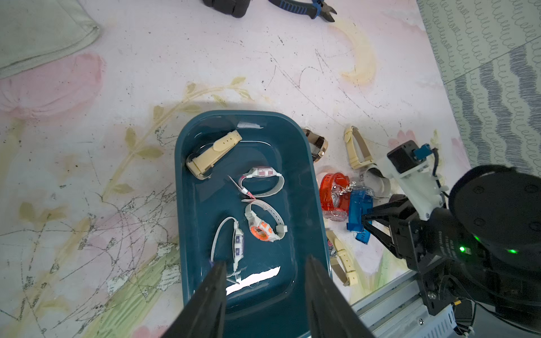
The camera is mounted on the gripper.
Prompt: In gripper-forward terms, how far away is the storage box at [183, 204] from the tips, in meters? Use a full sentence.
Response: The gripper's remaining advance to be level with the storage box at [183, 204] is 0.086 m.

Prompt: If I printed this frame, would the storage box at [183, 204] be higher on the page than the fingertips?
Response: Yes.

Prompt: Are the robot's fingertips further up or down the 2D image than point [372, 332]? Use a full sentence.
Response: In the 2D image, the robot's fingertips appear further up.

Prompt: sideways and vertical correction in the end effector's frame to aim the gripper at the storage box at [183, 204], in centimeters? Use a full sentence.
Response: The in-plane displacement from the gripper axis to the storage box at [183, 204] amounts to 8.1 cm left and 2.7 cm down.

